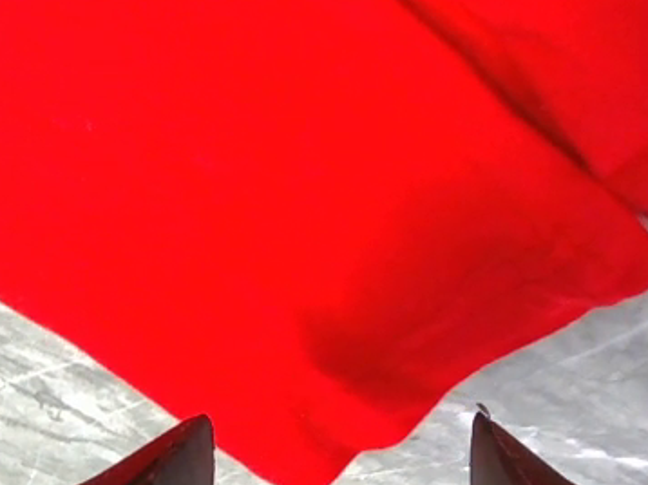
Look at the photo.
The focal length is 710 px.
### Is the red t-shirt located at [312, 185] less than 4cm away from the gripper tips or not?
No

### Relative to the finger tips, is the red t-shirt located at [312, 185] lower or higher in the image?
Higher

